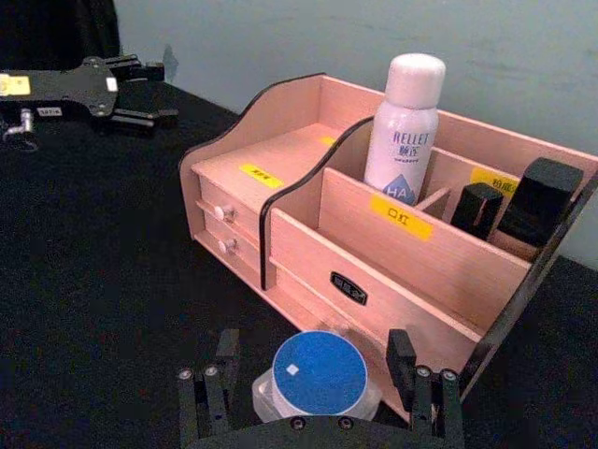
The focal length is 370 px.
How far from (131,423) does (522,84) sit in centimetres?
43.7

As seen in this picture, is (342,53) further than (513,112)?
Yes

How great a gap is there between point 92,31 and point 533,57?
897 millimetres

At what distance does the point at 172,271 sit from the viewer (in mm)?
342

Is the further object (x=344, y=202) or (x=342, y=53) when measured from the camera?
(x=342, y=53)

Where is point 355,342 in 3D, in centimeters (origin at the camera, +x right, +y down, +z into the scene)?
(4.3, 8.6, 26.9)

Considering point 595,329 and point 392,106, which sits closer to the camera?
point 392,106

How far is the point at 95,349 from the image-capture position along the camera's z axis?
27.3cm

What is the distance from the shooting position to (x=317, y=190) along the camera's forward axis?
304 mm

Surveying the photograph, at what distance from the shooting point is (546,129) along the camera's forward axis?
35.8cm

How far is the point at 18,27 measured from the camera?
0.752 meters

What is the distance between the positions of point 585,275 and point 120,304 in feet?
1.430

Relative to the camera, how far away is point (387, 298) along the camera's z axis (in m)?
0.219

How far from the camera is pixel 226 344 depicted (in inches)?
5.88

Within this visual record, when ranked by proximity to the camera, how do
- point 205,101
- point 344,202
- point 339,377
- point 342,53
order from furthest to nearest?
point 205,101
point 342,53
point 344,202
point 339,377

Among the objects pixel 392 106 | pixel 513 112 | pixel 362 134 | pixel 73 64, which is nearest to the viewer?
pixel 392 106

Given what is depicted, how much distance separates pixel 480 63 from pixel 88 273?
0.436 m

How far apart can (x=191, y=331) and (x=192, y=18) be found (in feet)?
1.992

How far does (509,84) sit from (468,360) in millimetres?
306

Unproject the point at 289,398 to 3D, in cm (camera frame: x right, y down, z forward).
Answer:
(-0.4, 9.2, 19.3)

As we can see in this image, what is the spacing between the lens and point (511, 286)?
0.717 feet

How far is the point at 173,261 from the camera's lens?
1.158 feet

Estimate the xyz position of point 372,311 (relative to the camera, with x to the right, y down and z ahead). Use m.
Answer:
(0.048, 0.055, 0.233)
